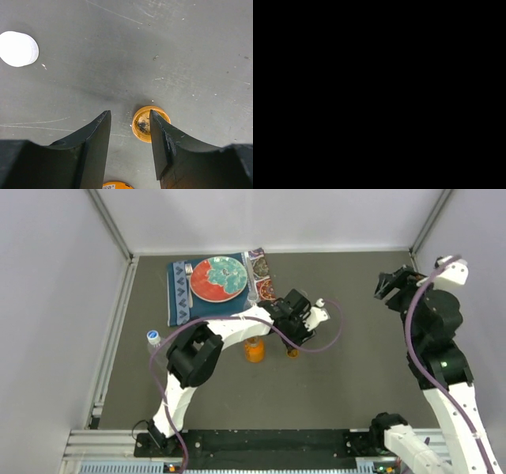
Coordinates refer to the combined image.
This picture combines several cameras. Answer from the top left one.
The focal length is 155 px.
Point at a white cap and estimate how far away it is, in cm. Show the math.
Location: (17, 49)
Edge pixels: (19, 32), (19, 66)
Span in pixels = 66 - 32 = 34 px
Physical span ~ 3.1 cm
Depth = focal length * physical span / span in pixels = 155 * 3.1 / 34 = 14.1 cm
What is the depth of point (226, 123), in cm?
17.4
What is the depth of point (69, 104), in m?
0.170
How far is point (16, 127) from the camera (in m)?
0.180
